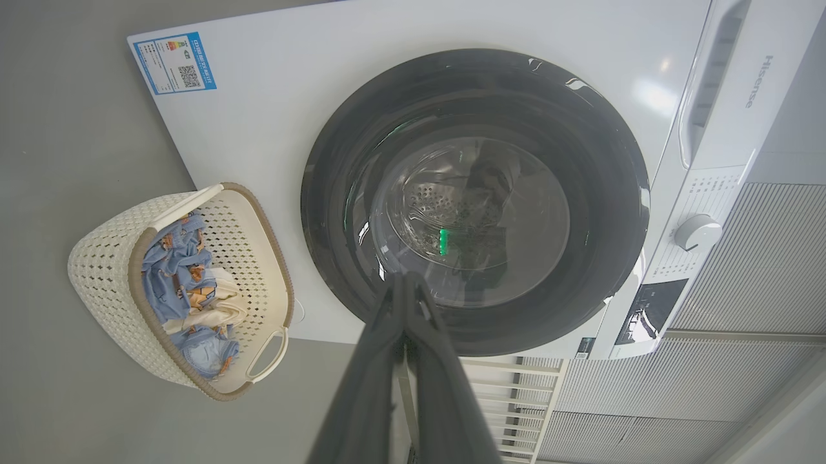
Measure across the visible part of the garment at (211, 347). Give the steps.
Real size: about 7.7 cm
Edge pixels: (195, 326), (227, 367)
Apparent size = sqrt((227 - 195)^2 + (367 - 326)^2) = 52 px
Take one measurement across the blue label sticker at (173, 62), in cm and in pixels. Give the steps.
Real size: about 6.4 cm
Edge pixels: (169, 36), (179, 91)
Apparent size = sqrt((179 - 169)^2 + (91 - 36)^2) = 56 px
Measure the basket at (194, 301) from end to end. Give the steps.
Real size: about 29.0 cm
Edge pixels: (144, 201), (241, 394)
Apparent size = sqrt((241 - 144)^2 + (394 - 201)^2) = 216 px
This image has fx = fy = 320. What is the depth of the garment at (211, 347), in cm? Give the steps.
Depth = focal length * real size / apparent size = 320 * 7.7 / 52 = 47.4 cm
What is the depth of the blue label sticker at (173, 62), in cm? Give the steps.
Depth = focal length * real size / apparent size = 320 * 6.4 / 56 = 36.6 cm
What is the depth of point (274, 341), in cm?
54.7
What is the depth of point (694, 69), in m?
0.326
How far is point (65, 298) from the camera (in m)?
0.333
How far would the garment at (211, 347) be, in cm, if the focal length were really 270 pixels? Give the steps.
Depth = focal length * real size / apparent size = 270 * 7.7 / 52 = 40.0 cm
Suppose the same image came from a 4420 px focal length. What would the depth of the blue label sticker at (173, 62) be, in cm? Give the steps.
Depth = focal length * real size / apparent size = 4420 * 6.4 / 56 = 505.1 cm
